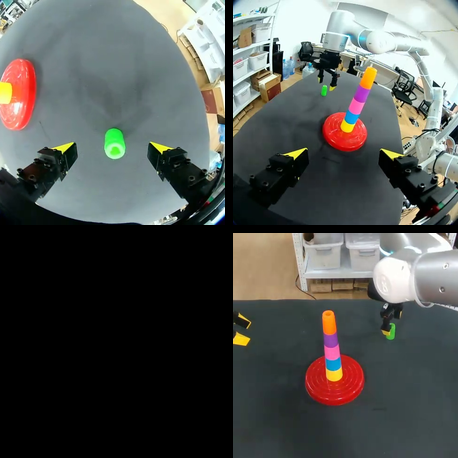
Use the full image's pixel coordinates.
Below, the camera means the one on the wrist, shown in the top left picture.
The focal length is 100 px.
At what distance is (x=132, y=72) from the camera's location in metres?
0.150

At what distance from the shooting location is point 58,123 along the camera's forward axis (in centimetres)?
15.8

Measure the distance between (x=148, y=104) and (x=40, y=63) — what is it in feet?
0.750

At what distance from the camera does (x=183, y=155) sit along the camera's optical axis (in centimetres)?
6.2

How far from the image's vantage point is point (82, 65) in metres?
0.150

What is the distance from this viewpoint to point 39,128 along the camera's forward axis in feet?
0.523

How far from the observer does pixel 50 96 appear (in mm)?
154

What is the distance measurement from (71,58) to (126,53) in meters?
0.098

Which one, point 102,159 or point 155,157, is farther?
point 102,159

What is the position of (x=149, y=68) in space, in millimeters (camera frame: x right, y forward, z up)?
(62, 148, 75)

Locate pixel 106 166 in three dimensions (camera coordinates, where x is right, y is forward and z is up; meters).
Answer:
(-0.012, 0.163, -0.100)

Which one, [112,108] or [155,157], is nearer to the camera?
[155,157]

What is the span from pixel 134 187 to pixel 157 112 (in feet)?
0.548

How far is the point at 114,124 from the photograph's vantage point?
0.515 ft

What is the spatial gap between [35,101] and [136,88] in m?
0.195

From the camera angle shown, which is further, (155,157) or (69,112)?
(69,112)

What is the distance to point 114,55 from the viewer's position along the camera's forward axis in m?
0.148
